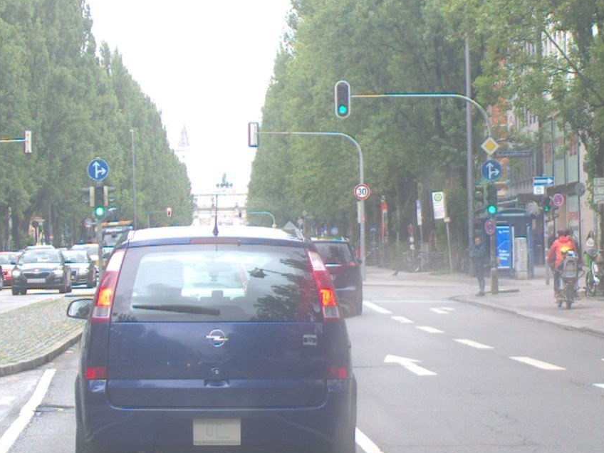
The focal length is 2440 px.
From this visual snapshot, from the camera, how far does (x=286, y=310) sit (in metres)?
13.7

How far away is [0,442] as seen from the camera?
18212 mm

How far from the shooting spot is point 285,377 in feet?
44.9

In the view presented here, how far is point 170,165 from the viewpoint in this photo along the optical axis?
6881cm

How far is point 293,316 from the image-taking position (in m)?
14.1

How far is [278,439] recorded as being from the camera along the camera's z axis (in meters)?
13.6

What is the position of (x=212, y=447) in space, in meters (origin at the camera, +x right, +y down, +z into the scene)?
(-0.50, 1.22, 13.56)

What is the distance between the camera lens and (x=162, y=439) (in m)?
13.6

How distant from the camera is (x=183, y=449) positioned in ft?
44.6

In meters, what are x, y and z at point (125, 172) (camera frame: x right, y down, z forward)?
(-4.97, -1.50, 68.80)

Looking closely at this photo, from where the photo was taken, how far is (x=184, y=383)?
44.7 ft
